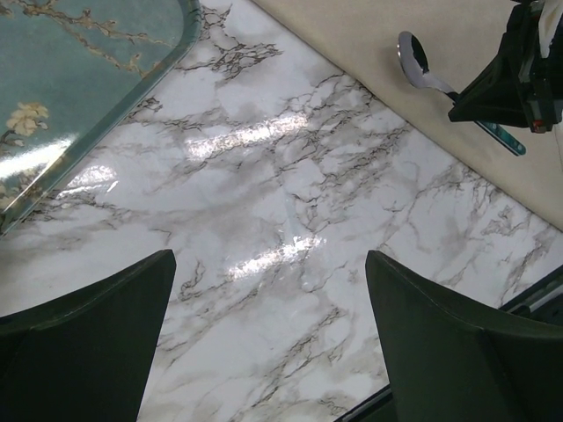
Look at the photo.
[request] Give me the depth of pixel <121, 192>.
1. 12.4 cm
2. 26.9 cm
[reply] 2. 26.9 cm
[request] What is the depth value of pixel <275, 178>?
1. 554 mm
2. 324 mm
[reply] 2. 324 mm
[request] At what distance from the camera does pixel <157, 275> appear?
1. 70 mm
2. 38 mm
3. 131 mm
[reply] 3. 131 mm
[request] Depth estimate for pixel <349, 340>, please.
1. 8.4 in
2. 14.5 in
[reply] 2. 14.5 in
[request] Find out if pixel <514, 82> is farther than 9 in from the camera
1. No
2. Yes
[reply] 2. Yes
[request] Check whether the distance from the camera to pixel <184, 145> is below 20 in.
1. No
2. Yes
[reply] 2. Yes
